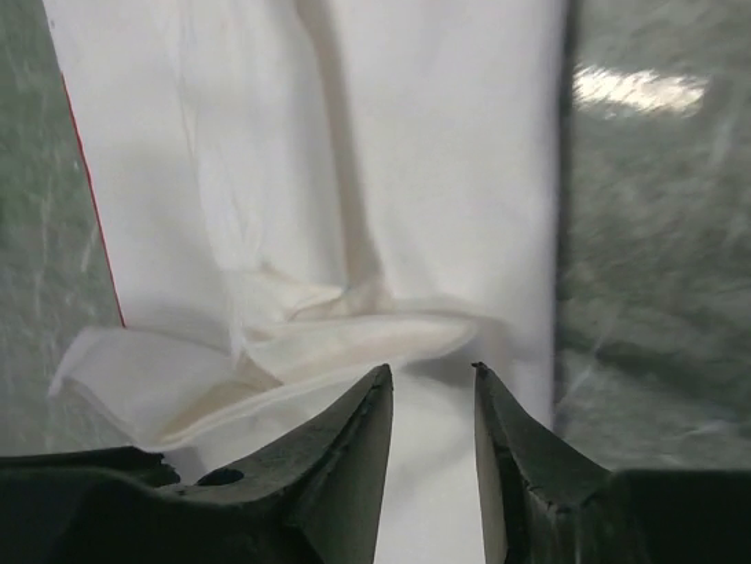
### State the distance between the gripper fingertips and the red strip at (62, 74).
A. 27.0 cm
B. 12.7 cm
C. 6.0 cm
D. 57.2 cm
A.

